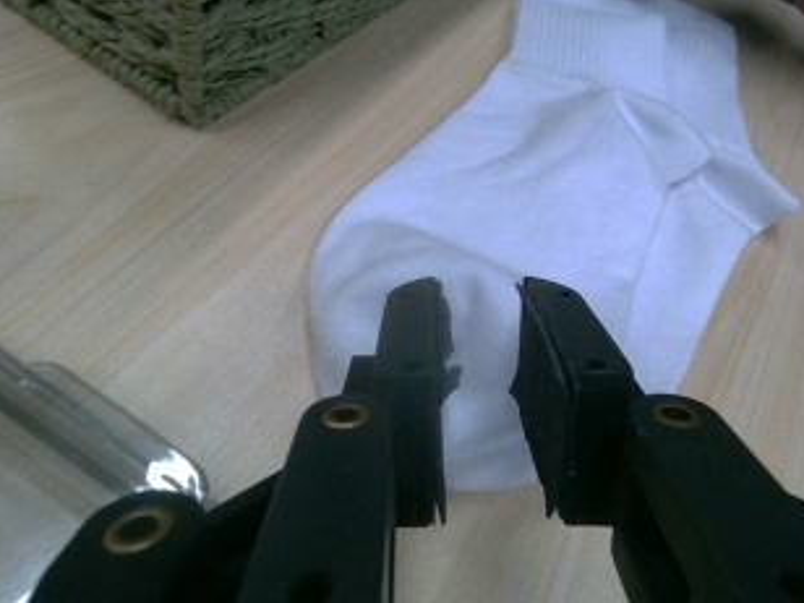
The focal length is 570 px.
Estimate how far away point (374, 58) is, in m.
0.202
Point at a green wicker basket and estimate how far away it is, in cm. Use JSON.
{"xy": [197, 37], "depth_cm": 13.9}
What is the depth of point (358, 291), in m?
0.135
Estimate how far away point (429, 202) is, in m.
0.169
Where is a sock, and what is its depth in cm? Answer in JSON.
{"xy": [562, 178], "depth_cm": 18.6}
